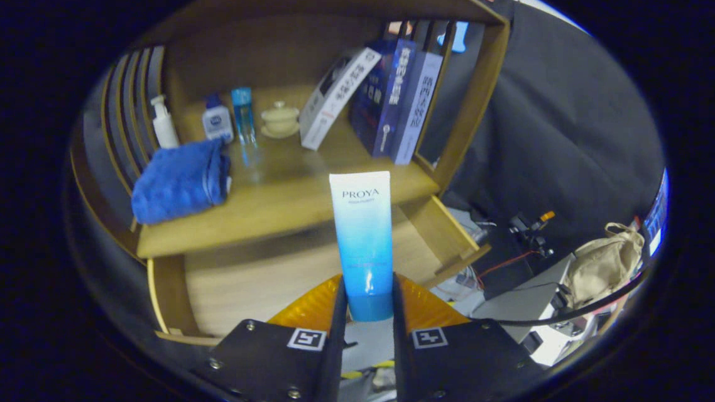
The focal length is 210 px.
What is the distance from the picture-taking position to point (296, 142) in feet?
1.35

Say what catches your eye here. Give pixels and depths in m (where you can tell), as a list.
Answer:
- wooden drawer (259, 281): 0.302 m
- tan bag (605, 262)
- white pump bottle (164, 124)
- lidded cup (280, 119): 0.365 m
- slim blue bottle (243, 114): 0.337 m
- small white bottle (217, 121): 0.328 m

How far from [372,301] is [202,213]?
0.28 meters

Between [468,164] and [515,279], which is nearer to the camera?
[515,279]

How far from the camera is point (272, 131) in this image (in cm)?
38.7

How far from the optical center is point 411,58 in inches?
9.57

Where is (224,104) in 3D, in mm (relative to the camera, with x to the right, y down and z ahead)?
(-317, -256, 355)

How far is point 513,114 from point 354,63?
0.91 metres

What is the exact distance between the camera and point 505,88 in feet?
2.16

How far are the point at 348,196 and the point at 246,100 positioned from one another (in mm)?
365

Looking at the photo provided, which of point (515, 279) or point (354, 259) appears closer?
point (354, 259)

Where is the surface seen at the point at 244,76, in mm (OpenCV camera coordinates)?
(-262, -319, 326)

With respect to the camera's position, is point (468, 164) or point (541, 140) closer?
point (541, 140)

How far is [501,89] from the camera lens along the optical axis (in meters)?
0.68

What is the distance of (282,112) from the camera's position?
37.2 centimetres

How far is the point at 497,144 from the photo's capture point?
0.86 m

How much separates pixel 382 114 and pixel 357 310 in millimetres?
329

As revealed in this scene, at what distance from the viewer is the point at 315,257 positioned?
13.99 inches
